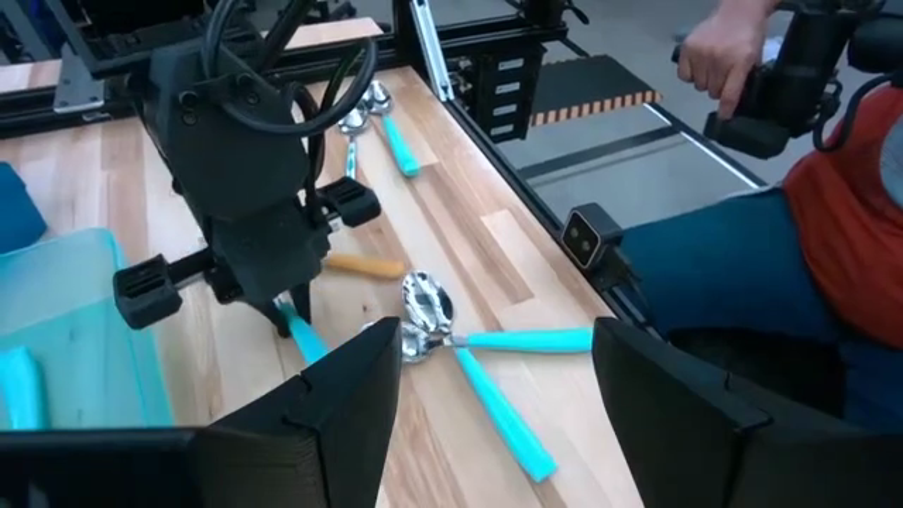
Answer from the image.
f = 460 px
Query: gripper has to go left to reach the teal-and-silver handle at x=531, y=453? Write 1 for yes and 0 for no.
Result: 0
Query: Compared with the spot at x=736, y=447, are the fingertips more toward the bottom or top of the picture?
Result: top
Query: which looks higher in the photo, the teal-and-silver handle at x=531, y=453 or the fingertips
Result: the fingertips
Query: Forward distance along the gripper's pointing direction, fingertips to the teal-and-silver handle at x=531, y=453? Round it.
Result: ~15 cm
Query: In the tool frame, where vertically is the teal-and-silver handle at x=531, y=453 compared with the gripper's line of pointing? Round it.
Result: down by 18 cm
